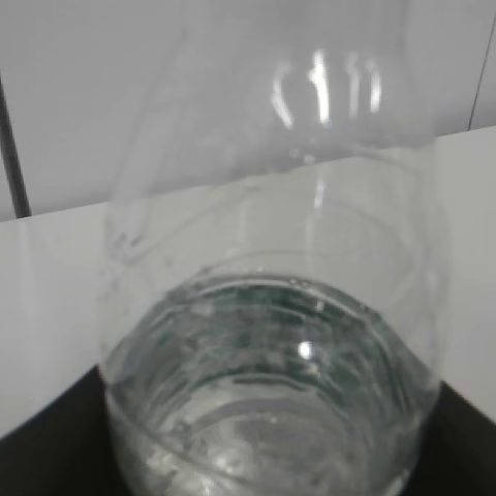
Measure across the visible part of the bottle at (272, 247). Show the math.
Physical size ≈ 19.7 cm
Edge pixels: (105, 247), (444, 247)
Apparent size = 444 - 105 = 339 px
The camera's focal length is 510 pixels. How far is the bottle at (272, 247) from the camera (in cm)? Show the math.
Distance = focal length * physical size / apparent size = 510 * 19.7 / 339 = 29.6 cm
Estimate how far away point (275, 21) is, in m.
0.348
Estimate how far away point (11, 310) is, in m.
0.239
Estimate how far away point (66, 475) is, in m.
0.072
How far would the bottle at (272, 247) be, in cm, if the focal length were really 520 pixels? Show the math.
Distance = focal length * physical size / apparent size = 520 * 19.7 / 339 = 30.2 cm
